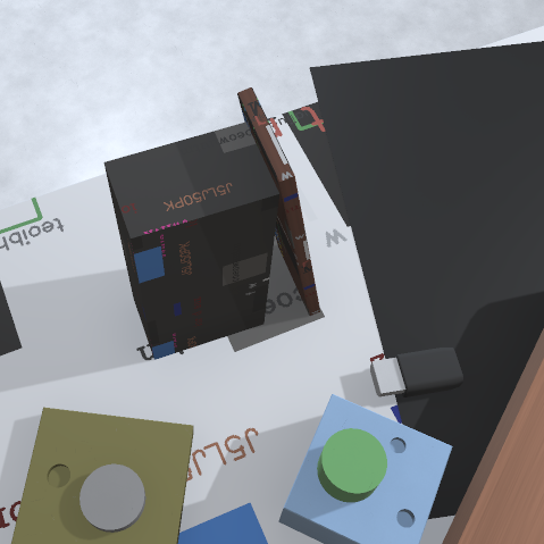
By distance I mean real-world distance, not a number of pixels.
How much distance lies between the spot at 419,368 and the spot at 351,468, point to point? 10 centimetres
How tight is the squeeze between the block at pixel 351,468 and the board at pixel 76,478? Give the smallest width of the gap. 5 centimetres
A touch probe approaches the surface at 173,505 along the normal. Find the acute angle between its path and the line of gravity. 0°
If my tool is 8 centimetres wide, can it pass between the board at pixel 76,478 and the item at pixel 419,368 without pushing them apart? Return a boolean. True
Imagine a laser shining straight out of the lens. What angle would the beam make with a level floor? 62°
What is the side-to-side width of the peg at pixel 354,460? 3 centimetres
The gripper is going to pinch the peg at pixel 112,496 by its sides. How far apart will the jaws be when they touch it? 4 centimetres
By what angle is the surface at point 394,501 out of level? 0°
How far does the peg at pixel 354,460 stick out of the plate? 2 centimetres
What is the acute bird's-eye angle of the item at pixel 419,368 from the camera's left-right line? 12°
